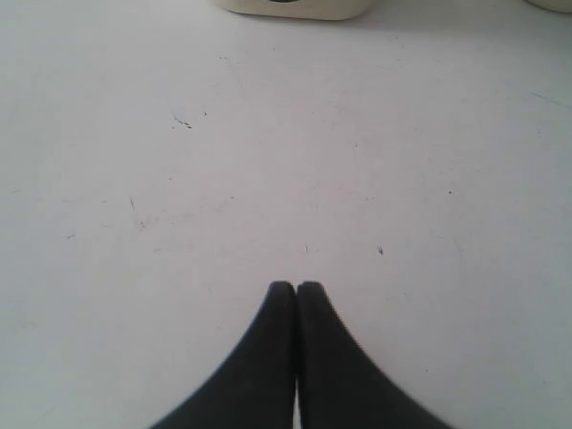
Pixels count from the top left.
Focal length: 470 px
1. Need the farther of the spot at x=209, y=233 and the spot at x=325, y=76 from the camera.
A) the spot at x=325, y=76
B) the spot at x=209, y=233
A) the spot at x=325, y=76
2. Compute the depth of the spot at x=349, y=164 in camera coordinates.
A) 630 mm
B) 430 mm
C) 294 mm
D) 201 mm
C) 294 mm
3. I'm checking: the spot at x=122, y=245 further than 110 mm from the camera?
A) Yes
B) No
A) Yes
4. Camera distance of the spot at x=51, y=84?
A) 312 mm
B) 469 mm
A) 312 mm
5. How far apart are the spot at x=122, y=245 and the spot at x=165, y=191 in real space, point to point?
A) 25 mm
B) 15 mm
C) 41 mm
C) 41 mm
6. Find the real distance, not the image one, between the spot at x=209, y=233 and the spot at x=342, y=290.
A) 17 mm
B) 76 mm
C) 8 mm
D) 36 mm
B) 76 mm
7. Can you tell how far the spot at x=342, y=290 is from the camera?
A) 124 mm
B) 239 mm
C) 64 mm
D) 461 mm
B) 239 mm
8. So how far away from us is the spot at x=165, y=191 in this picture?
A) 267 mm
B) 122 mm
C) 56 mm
A) 267 mm
